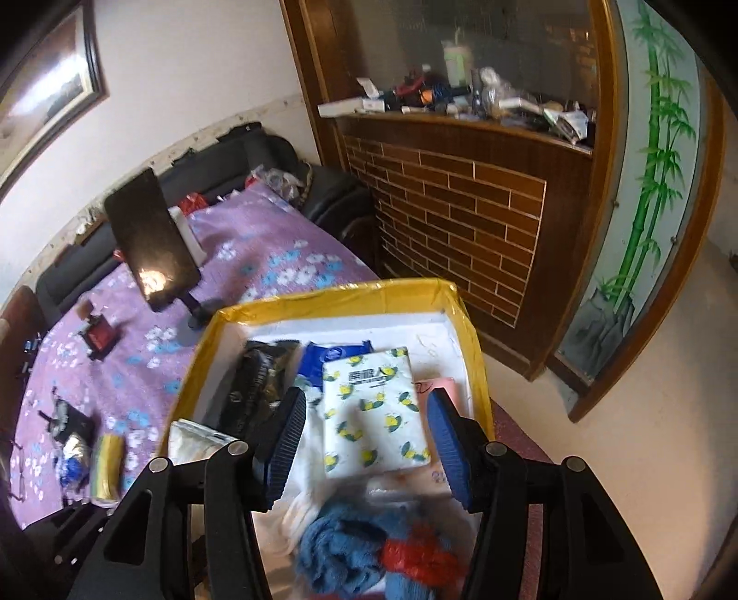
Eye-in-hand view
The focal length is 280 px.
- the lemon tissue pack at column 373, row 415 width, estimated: 5.4 cm
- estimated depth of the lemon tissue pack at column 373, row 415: 14.3 cm
